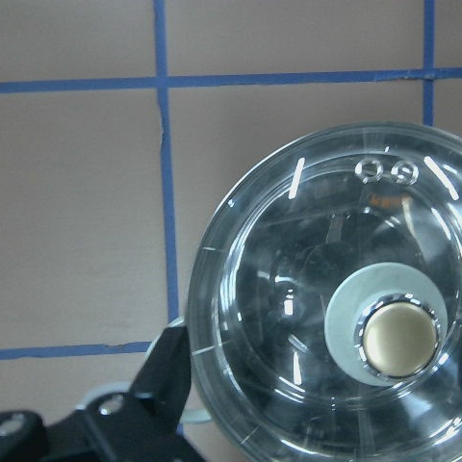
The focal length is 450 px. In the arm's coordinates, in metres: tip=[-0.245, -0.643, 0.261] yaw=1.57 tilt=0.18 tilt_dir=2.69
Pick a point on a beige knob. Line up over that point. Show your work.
Beige knob: at (399, 339)
Going straight down, the gripper lands at: (288, 258)
Error right in the image ≈ 0.047 m
Error up in the image ≈ -0.020 m
Image right, in the arm's axes = (cos(yaw), sin(yaw)) = (cos(1.57), sin(1.57)) = (0.001, 1.000)
Image up, in the arm's axes = (-sin(yaw), cos(yaw)) = (-1.000, 0.001)
Move = error right × image right + error up × image up = 0.047 × (0.001, 1.000) + (-0.020) × (-1.000, 0.001) = (0.020, 0.047) m
Target = tip + move = (-0.245, -0.643) + (0.020, 0.047) = (-0.225, -0.596) m
Distance to move = √(0.020² + 0.047²) = 0.051 m
Lined up already (within 0.02 m)? 0.051 ≥ 0.02, so no
